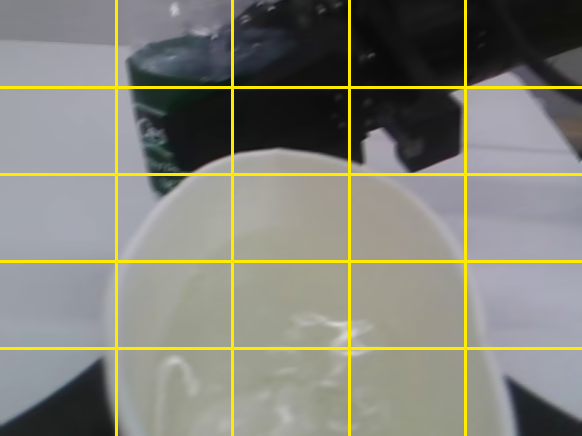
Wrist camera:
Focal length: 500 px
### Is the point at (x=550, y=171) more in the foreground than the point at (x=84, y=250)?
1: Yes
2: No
2: No

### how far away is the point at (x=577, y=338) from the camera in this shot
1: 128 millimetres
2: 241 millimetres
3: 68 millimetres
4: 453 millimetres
2: 241 millimetres

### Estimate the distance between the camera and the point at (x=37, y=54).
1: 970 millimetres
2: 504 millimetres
2: 504 millimetres

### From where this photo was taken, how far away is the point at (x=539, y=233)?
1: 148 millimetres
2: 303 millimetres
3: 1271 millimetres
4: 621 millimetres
2: 303 millimetres

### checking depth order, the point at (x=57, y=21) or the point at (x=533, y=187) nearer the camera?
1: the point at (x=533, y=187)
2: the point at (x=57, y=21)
1: the point at (x=533, y=187)

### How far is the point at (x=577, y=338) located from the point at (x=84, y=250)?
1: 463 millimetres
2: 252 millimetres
2: 252 millimetres

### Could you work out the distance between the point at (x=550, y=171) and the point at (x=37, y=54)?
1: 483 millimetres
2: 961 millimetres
1: 483 millimetres

